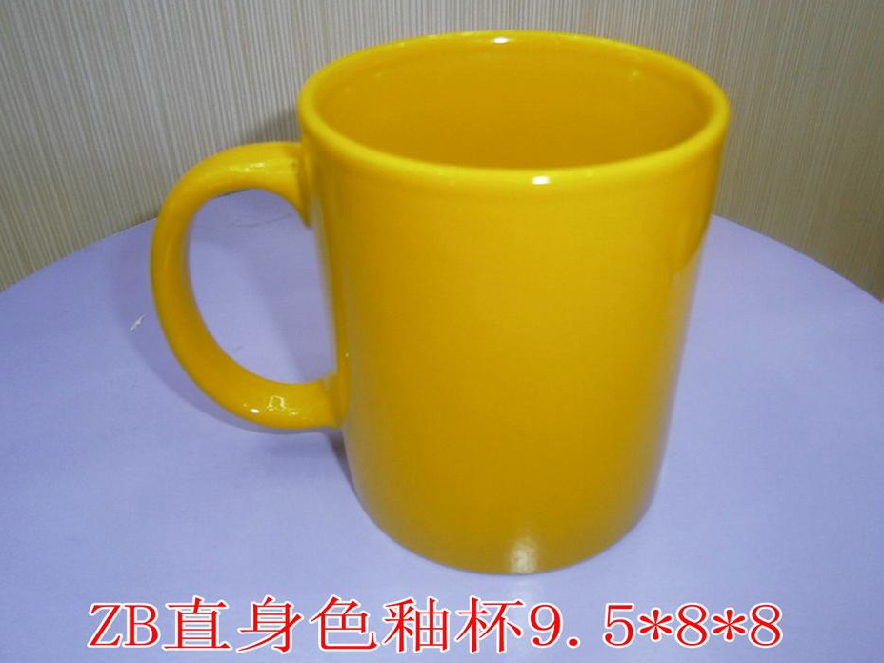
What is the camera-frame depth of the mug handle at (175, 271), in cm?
16.1
